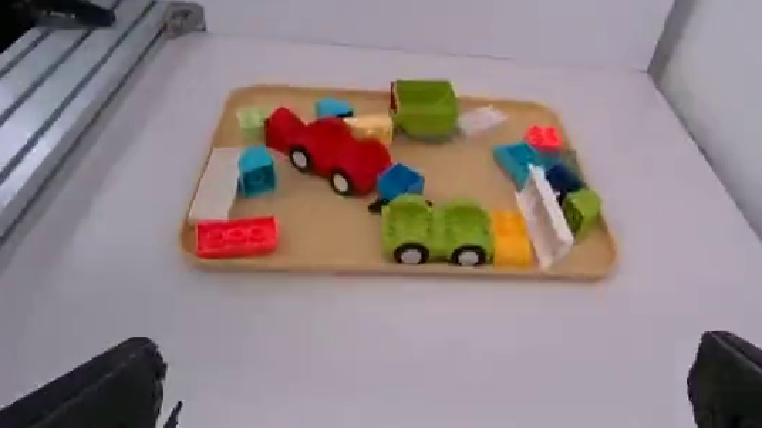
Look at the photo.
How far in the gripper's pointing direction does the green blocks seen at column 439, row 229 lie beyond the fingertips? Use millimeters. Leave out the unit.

331

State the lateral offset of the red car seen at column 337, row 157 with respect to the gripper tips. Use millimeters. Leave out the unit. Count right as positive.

-86

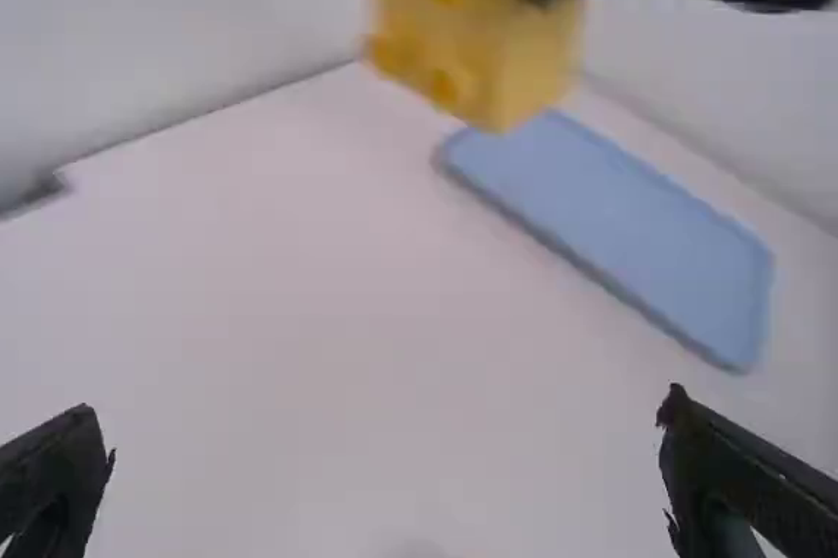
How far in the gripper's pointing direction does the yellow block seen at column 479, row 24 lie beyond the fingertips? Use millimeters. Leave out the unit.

17

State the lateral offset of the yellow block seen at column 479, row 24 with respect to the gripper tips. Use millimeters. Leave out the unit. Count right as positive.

+14

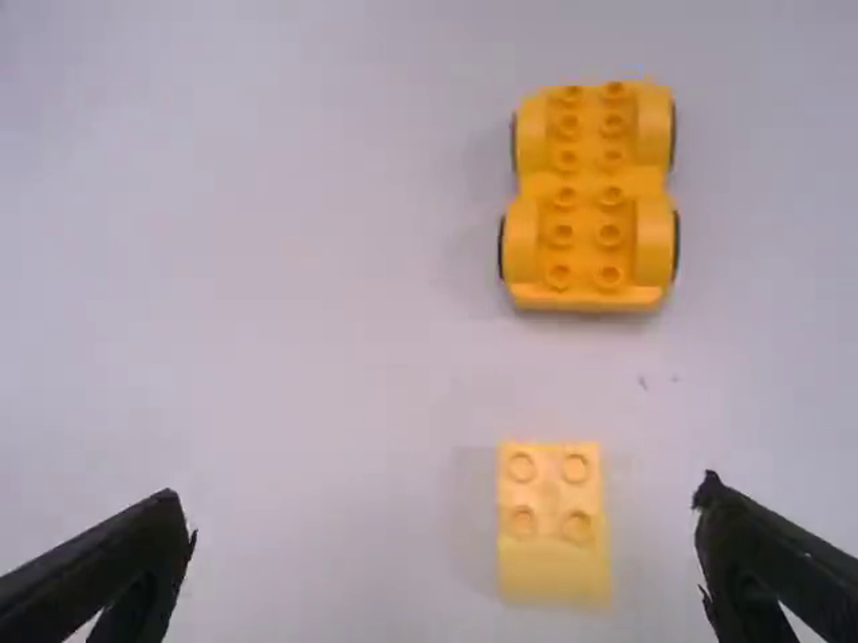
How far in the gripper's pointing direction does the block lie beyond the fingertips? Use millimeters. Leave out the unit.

45

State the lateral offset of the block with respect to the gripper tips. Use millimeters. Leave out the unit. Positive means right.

+33

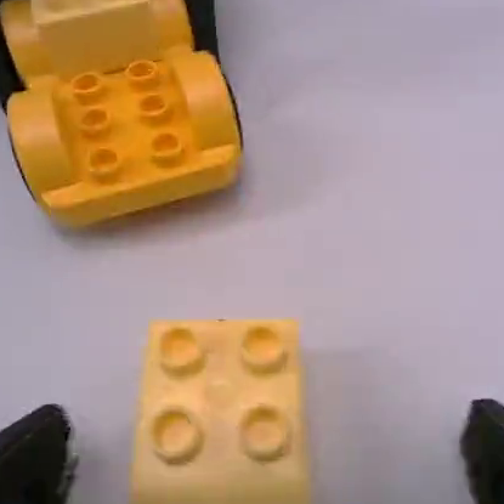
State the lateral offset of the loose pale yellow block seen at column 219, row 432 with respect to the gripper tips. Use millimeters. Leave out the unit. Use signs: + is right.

-9

